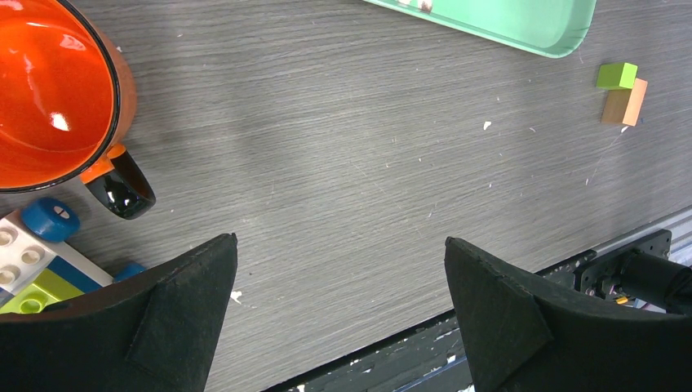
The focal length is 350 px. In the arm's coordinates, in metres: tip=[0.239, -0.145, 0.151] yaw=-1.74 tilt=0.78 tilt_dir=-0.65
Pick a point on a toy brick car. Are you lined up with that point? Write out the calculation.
Toy brick car: at (33, 261)
Where the gripper would land if lowered vertically: (269, 188)
Gap right in the image ≈ -0.142 m
Gap up in the image ≈ -0.026 m
Image right, in the arm's axes = (cos(yaw), sin(yaw)) = (cos(-1.74), sin(-1.74)) = (-0.168, -0.986)
Image up, in the arm's axes = (-sin(yaw), cos(yaw)) = (0.986, -0.168)
Move = gap right × image right + gap up × image up = -0.142 × (-0.168, -0.986) + (-0.026) × (0.986, -0.168) = (-0.002, 0.144) m
Target = tip + move = (0.239, -0.145) + (-0.002, 0.144) = (0.237, -0.001) m
Length of the move = √((-0.002)² + 0.144²) = 0.144 m
Lined up (within 0.02 m)? 0.144 ≥ 0.02, so no
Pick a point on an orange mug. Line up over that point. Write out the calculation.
Orange mug: at (50, 91)
Where the gripper would land if lowered vertically: (269, 188)
Gap right in the image ≈ -0.126 m
Gap up in the image ≈ 0.069 m
Image right, in the arm's axes = (cos(yaw), sin(yaw)) = (cos(-1.74), sin(-1.74)) = (-0.168, -0.986)
Image up, in the arm's axes = (-sin(yaw), cos(yaw)) = (0.986, -0.168)
Move = gap right × image right + gap up × image up = -0.126 × (-0.168, -0.986) + 0.069 × (0.986, -0.168) = (0.089, 0.113) m
Target = tip + move = (0.239, -0.145) + (0.089, 0.113) = (0.328, -0.032) m
Length of the move = √(0.089² + 0.113²) = 0.144 m
Lined up already (within 0.02 m)? 0.144 ≥ 0.02, so no
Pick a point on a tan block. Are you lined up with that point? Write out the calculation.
Tan block: at (623, 107)
Where the gripper would land if lowered vertically: (269, 188)
Gap right in the image ≈ 0.396 m
Gap up in the image ≈ 0.069 m
Image right, in the arm's axes = (cos(yaw), sin(yaw)) = (cos(-1.74), sin(-1.74)) = (-0.168, -0.986)
Image up, in the arm's axes = (-sin(yaw), cos(yaw)) = (0.986, -0.168)
Move = gap right × image right + gap up × image up = 0.396 × (-0.168, -0.986) + 0.069 × (0.986, -0.168) = (0.002, -0.402) m
Target = tip + move = (0.239, -0.145) + (0.002, -0.402) = (0.241, -0.547) m
Length of the move = √(0.002² + (-0.402)²) = 0.402 m
Lined up (within 0.02 m)? 0.402 ≥ 0.02, so no
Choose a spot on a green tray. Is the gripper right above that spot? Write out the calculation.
Green tray: at (522, 24)
Where the gripper would land if lowered vertically: (269, 188)
Gap right in the image ≈ 0.244 m
Gap up in the image ≈ 0.142 m
Image right, in the arm's axes = (cos(yaw), sin(yaw)) = (cos(-1.74), sin(-1.74)) = (-0.168, -0.986)
Image up, in the arm's axes = (-sin(yaw), cos(yaw)) = (0.986, -0.168)
Move = gap right × image right + gap up × image up = 0.244 × (-0.168, -0.986) + 0.142 × (0.986, -0.168) = (0.099, -0.264) m
Target = tip + move = (0.239, -0.145) + (0.099, -0.264) = (0.338, -0.409) m
Length of the move = √(0.099² + (-0.264)²) = 0.282 m
Lined up (within 0.02 m)? 0.282 ≥ 0.02, so no
